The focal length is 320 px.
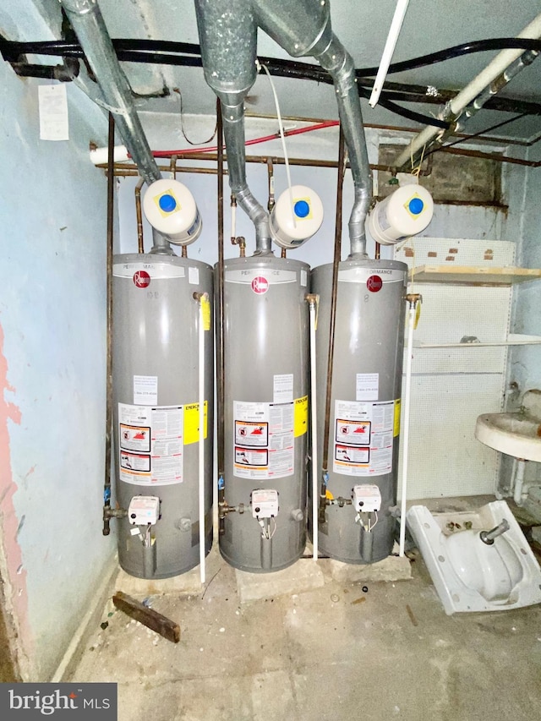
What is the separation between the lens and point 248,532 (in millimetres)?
1495

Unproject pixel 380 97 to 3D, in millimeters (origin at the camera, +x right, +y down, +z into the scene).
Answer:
(454, -1083, 1305)

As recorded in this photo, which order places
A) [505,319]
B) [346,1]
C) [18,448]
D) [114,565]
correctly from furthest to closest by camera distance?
[505,319]
[114,565]
[346,1]
[18,448]

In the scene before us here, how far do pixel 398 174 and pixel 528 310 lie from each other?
3.92 ft

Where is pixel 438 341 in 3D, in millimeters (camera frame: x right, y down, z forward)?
(1079, -125, 2037)

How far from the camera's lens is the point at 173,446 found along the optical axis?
140cm

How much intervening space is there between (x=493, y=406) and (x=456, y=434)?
0.31 m

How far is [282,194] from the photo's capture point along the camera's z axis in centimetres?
143

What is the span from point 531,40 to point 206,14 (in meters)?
1.02

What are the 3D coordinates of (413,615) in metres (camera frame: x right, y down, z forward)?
(0.63, 1.12, 1.39)

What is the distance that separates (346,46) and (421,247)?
1069 millimetres

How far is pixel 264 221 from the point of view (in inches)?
60.0

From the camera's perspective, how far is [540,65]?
1360 mm

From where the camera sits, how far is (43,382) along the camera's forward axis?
1.06 metres

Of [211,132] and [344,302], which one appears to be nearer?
[344,302]

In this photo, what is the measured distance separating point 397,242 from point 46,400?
5.45 feet

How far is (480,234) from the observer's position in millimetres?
2041

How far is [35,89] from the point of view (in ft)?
3.48

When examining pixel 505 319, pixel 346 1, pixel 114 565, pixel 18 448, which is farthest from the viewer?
pixel 505 319

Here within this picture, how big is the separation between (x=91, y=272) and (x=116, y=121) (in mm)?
586

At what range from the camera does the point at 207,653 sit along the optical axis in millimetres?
1220

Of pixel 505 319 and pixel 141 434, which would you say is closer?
pixel 141 434

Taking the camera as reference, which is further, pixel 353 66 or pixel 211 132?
pixel 211 132
